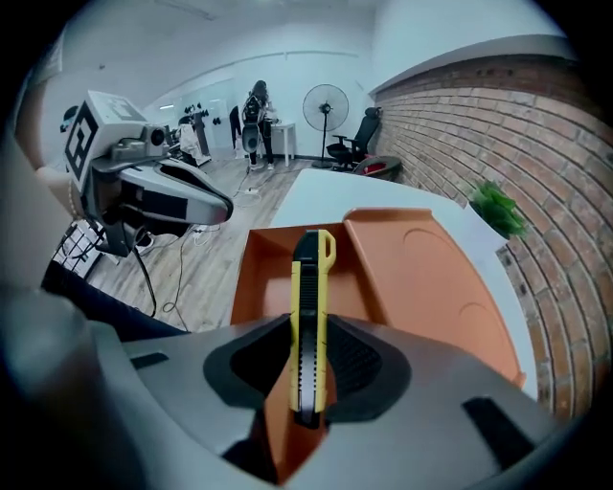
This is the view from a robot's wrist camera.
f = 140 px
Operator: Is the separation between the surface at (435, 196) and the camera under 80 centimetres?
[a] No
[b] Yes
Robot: [b]
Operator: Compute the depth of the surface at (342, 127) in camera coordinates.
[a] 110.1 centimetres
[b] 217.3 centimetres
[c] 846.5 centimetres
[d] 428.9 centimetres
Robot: [b]
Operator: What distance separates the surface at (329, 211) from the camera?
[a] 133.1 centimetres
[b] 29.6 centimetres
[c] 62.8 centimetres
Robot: [b]
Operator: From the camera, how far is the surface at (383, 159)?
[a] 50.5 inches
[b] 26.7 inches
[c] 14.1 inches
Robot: [a]
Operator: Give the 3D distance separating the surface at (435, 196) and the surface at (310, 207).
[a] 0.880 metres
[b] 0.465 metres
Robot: [b]
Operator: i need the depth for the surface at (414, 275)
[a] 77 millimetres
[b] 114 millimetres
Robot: [b]
